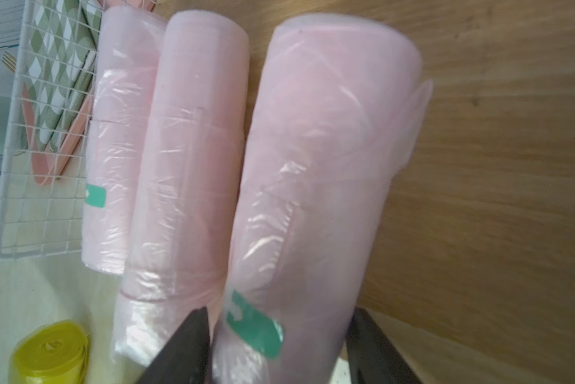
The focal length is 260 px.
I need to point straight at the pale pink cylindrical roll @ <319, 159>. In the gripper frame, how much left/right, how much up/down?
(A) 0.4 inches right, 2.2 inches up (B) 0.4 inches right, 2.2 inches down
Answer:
A
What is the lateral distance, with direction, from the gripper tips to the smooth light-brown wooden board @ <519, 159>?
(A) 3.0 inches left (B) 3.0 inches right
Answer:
B
